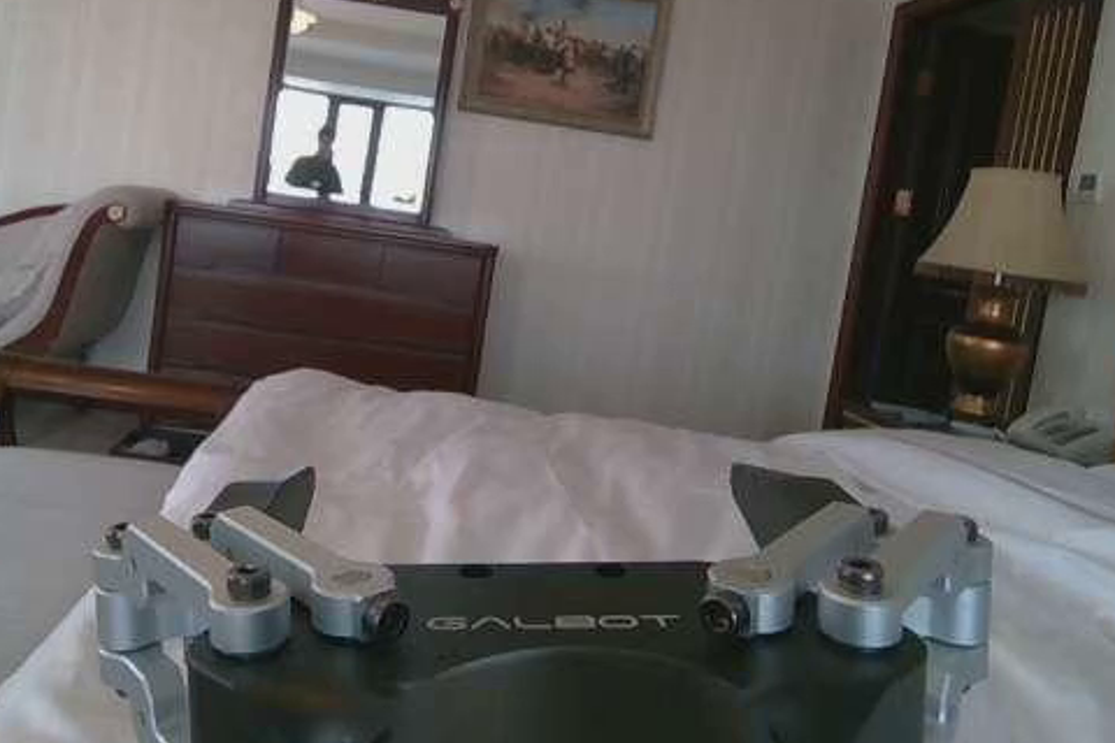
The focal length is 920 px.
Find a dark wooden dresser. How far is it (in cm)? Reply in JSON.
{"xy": [268, 291], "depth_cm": 320.2}
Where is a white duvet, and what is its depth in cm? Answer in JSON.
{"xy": [1088, 725], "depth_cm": 78.3}
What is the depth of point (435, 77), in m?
3.656
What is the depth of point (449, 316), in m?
3.273
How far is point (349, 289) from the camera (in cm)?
322.5
